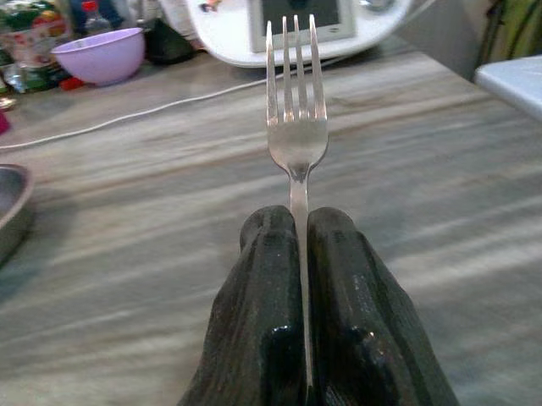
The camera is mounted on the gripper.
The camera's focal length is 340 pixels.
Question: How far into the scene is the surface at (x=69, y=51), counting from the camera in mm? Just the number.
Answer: 507

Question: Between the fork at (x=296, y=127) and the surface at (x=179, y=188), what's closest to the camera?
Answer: fork at (x=296, y=127)

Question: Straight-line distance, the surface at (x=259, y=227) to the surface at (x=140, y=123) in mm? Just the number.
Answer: 329

